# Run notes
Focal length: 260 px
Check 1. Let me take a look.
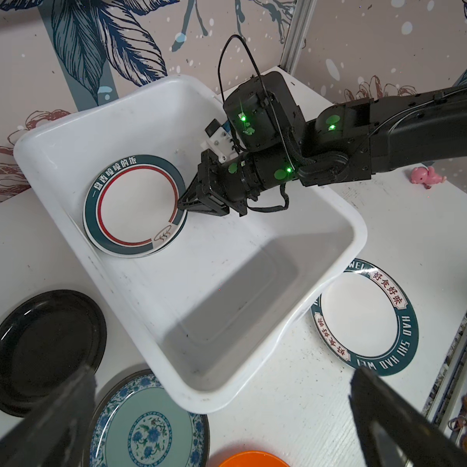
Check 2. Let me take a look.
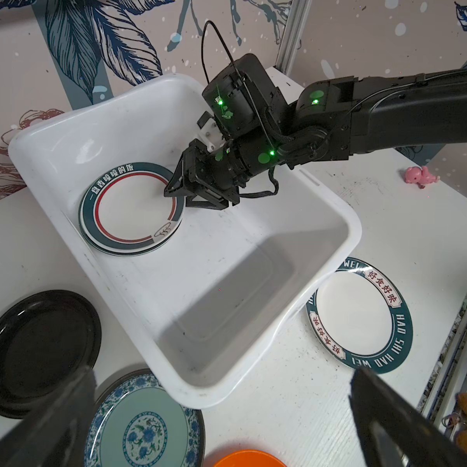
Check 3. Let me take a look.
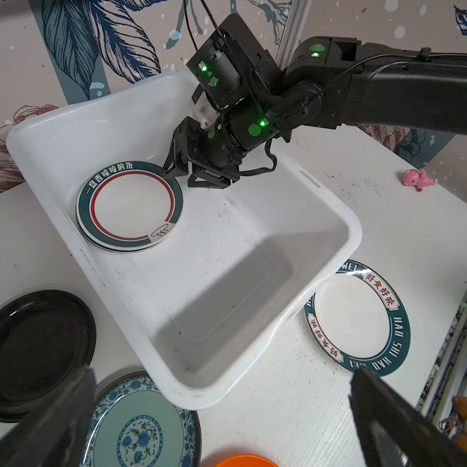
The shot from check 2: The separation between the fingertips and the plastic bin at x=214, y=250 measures 38.1 centimeters.
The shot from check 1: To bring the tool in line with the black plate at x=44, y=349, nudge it left.
